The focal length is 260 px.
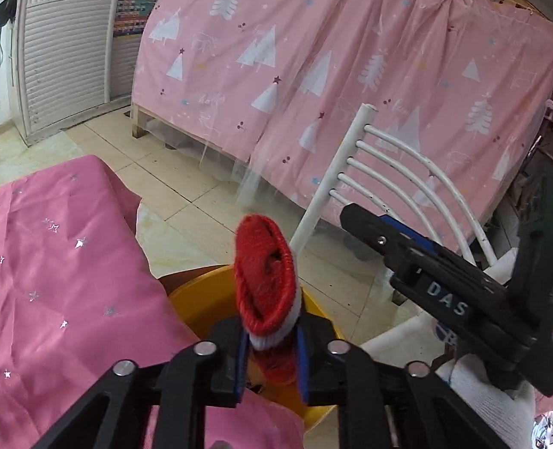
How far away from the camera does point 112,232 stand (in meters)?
0.194

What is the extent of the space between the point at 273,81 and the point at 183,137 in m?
0.714

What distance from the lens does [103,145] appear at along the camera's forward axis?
1.401 metres

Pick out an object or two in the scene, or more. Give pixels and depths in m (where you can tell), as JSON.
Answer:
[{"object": "red knitted sock", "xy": [266, 280], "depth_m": 0.096}, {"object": "pink tablecloth", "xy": [32, 283]}, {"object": "yellow bin", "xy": [199, 304], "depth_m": 0.346}]

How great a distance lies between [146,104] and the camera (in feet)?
4.332

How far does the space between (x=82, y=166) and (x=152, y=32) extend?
1.427 metres

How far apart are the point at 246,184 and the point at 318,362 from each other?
120.5 centimetres

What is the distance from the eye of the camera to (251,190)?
1.257 m

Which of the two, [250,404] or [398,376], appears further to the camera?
[250,404]

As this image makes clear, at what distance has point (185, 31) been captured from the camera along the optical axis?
104.0 cm

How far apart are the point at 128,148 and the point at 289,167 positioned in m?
1.079

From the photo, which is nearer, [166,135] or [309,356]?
[309,356]

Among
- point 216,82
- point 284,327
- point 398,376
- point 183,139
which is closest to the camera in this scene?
point 398,376

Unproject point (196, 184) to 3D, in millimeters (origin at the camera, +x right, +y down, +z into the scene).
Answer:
(-436, -223, 1389)

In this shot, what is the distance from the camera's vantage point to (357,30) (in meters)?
0.791

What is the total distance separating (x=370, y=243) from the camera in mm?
147

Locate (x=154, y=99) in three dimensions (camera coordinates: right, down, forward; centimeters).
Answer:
(-69.4, -72.6, 128.1)

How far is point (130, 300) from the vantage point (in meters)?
0.160
